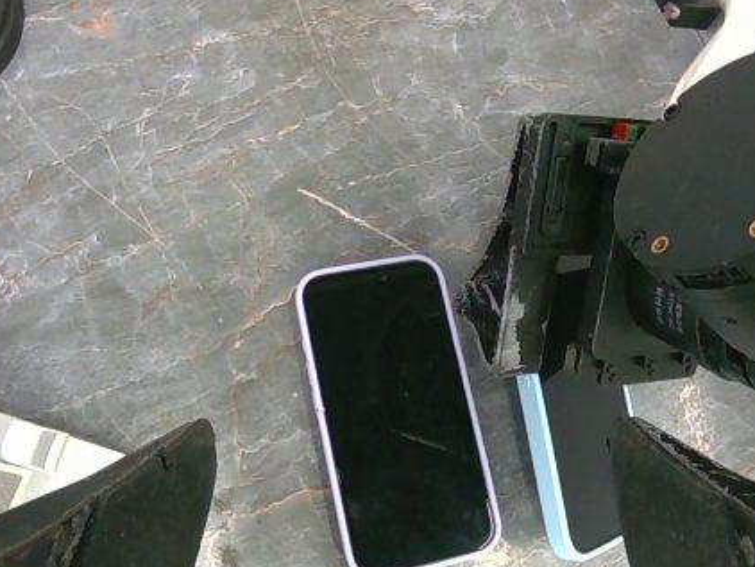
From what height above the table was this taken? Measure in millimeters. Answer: The camera is 343 mm above the table.
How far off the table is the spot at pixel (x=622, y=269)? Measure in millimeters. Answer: Measured up from the table, the spot at pixel (x=622, y=269) is at 123 mm.
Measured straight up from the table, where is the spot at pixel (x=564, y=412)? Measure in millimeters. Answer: Relative to the table, the height of the spot at pixel (x=564, y=412) is 41 mm.
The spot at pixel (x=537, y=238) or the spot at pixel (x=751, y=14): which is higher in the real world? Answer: Of the spot at pixel (x=537, y=238) and the spot at pixel (x=751, y=14), the spot at pixel (x=751, y=14) is higher.
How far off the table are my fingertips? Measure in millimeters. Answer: To bring its tips level with the table, the hand must descend 196 mm.
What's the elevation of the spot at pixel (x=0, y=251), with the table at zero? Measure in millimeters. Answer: Relative to the table, the height of the spot at pixel (x=0, y=251) is 0 mm.
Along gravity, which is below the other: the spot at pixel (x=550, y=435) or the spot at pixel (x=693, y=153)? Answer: Of the spot at pixel (x=550, y=435) and the spot at pixel (x=693, y=153), the spot at pixel (x=550, y=435) is lower.
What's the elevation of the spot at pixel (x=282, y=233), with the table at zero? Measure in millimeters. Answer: Relative to the table, the height of the spot at pixel (x=282, y=233) is 0 mm.
